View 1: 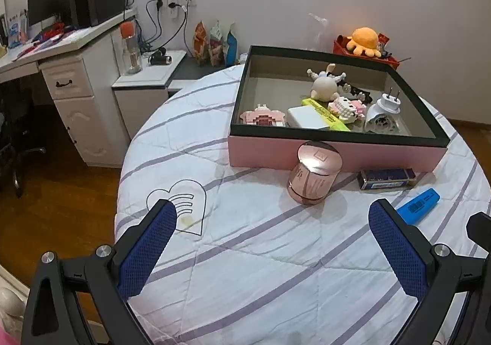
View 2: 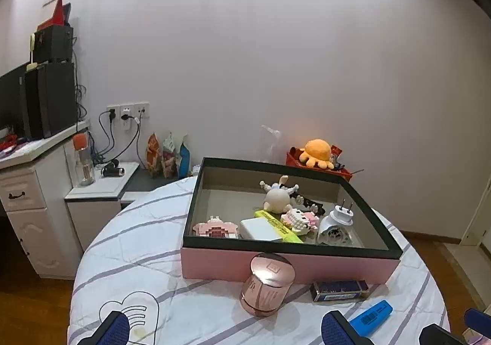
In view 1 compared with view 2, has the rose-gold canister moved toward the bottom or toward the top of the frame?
toward the top
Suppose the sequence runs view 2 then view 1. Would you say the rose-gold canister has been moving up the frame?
yes
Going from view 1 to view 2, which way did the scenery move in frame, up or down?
down
